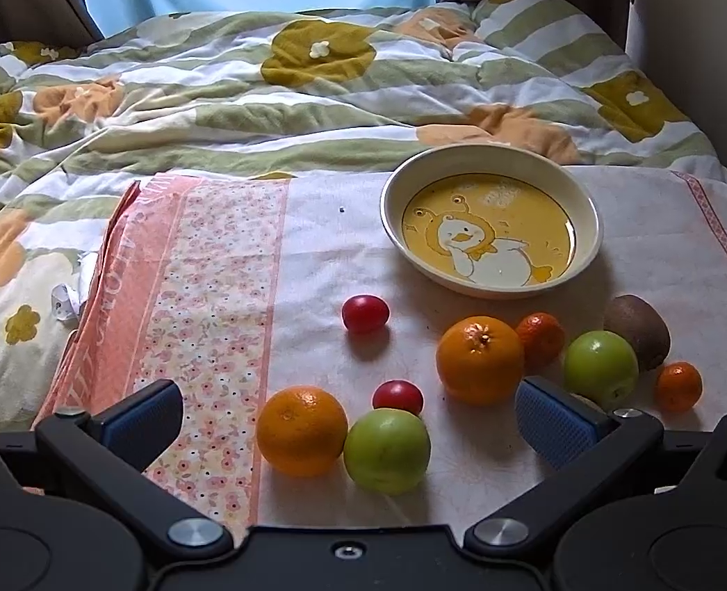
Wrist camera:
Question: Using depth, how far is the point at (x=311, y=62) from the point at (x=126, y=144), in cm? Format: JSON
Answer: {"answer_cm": 43.3}

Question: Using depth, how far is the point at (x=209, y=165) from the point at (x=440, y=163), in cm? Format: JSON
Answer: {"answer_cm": 52.8}

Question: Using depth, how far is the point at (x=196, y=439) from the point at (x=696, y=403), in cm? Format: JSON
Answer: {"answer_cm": 38.1}

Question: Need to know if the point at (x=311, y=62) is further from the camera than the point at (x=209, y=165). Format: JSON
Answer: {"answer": true}

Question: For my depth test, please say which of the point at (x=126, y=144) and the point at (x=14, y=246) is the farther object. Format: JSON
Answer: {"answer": "point at (x=126, y=144)"}

